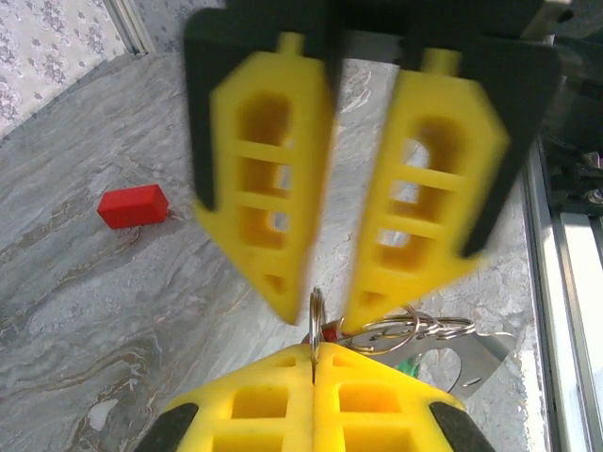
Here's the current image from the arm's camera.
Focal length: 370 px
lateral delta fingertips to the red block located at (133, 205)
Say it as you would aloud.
seven inches to the left
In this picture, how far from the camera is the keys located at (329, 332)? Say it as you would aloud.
four inches
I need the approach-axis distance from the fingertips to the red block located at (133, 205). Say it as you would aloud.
eleven inches
